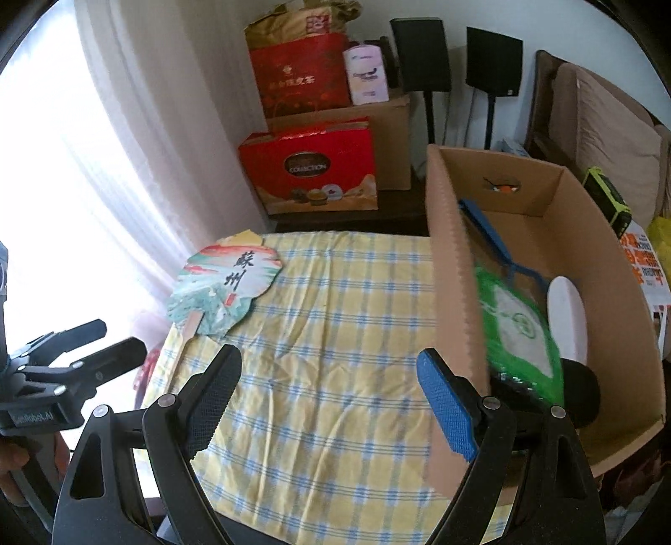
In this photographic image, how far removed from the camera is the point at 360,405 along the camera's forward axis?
23.4 cm

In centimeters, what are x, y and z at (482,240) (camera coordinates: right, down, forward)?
(21.7, -5.3, 31.8)

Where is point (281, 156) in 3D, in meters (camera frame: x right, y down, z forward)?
(-0.116, -0.296, 0.569)

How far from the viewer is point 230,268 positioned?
379 millimetres

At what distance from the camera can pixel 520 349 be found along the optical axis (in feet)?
0.552

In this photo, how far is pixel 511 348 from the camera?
0.168 m

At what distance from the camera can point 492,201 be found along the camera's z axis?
340mm

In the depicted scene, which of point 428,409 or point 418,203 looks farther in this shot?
point 418,203

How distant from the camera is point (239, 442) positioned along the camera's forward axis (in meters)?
0.225

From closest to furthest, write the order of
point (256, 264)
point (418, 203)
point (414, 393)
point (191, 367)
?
point (414, 393) → point (191, 367) → point (256, 264) → point (418, 203)

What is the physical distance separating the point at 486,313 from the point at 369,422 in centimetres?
14.9

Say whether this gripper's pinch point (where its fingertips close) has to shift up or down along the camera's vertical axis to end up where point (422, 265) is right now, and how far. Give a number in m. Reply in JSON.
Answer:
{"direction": "up", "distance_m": 0.053}

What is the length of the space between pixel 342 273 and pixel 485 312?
0.614 feet

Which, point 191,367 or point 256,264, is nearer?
point 191,367

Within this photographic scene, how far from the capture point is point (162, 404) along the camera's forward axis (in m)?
0.063

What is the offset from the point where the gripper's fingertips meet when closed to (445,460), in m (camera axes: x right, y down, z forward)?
(0.084, 0.096, 0.010)

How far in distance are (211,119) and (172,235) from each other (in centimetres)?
23.5

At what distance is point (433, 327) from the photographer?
0.269m

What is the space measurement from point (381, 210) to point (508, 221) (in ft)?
1.238

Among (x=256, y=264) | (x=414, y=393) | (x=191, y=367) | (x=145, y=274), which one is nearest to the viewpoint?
(x=414, y=393)

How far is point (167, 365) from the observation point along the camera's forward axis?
30.3 cm

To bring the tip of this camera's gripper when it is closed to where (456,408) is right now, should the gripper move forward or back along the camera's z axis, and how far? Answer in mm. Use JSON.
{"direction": "back", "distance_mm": 60}

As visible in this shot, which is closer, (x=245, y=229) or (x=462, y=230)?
(x=462, y=230)

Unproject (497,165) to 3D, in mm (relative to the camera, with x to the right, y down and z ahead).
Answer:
(244, -164, 289)

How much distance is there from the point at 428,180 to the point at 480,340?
26.3 centimetres

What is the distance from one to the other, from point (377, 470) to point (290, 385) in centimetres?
12.9

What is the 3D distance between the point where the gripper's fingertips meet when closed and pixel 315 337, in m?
0.164
